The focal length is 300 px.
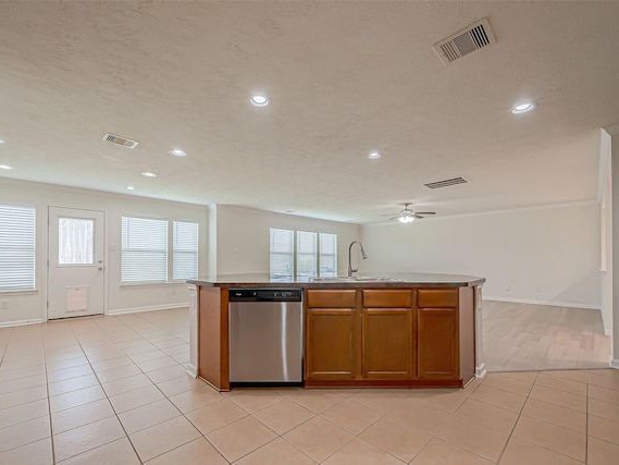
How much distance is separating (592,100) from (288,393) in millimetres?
3465

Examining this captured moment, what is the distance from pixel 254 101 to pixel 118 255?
5243 mm

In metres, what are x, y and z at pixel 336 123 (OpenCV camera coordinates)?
(0.26, -1.03, 2.86)

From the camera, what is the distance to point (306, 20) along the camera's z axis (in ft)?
5.26

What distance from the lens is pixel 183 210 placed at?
23.2 feet

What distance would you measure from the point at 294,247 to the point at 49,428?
7332 millimetres

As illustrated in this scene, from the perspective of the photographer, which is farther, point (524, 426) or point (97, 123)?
point (97, 123)

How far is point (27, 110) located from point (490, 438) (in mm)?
4306

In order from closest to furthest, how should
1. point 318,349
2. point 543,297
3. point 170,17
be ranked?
point 170,17
point 318,349
point 543,297

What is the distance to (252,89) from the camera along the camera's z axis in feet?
7.48

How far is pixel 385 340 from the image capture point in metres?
2.61

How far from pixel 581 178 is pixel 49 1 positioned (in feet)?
21.3

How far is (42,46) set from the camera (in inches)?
69.6

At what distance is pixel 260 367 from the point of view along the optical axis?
2628mm

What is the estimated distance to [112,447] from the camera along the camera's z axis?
5.95 feet

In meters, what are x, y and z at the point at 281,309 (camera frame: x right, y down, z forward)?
(-0.25, 0.67, 2.62)

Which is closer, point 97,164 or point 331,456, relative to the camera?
point 331,456

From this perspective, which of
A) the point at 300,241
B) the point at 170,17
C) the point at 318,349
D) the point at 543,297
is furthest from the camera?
the point at 300,241

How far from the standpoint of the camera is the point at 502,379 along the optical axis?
2.83m

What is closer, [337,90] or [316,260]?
[337,90]

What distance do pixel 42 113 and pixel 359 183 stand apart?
407 centimetres

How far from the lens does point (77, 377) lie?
2872 mm

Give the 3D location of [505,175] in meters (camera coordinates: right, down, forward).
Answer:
(2.99, -0.86, 4.61)
